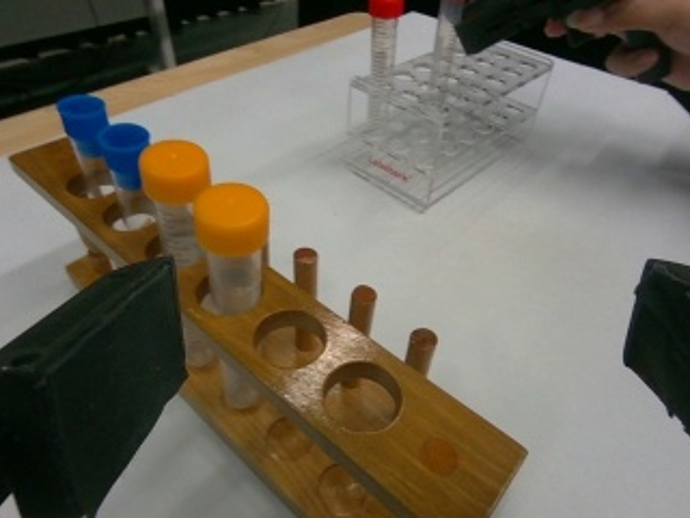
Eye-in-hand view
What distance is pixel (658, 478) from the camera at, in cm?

approx. 20.5 cm

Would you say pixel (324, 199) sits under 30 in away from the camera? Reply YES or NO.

YES

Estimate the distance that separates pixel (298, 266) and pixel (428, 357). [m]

approx. 0.064 m

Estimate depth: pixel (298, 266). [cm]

approx. 19.2 cm

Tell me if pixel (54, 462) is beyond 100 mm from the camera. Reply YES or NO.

NO

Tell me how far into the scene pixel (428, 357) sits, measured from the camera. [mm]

approx. 166 mm

